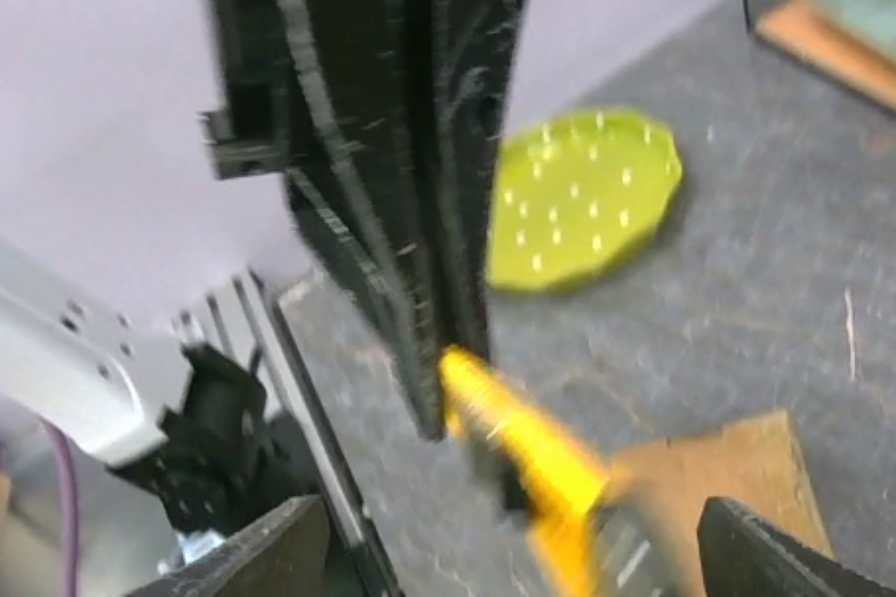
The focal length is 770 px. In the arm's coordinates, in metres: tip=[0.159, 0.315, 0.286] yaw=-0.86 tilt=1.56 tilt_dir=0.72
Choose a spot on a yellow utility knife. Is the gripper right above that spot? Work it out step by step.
Yellow utility knife: at (607, 558)
Where the gripper would land: (512, 515)
Gap right in the image: about 0.022 m
Gap up in the image: about -0.023 m
Image right, in the arm's axes = (cos(yaw), sin(yaw)) = (cos(-0.86), sin(-0.86)) = (0.652, -0.758)
Image up, in the arm's axes = (-sin(yaw), cos(yaw)) = (0.758, 0.652)
Move = gap right * image right + gap up * image up = 0.022 * (0.652, -0.758) + (-0.023) * (0.758, 0.652) = (-0.003, -0.032) m
Goal = tip + move = (0.159, 0.315) + (-0.003, -0.032) = (0.156, 0.283) m
Distance to move = sqrt((-0.003)^2 + (-0.032)^2) = 0.032 m
Lined up (within 0.02 m)? 0.032 >= 0.02, so no
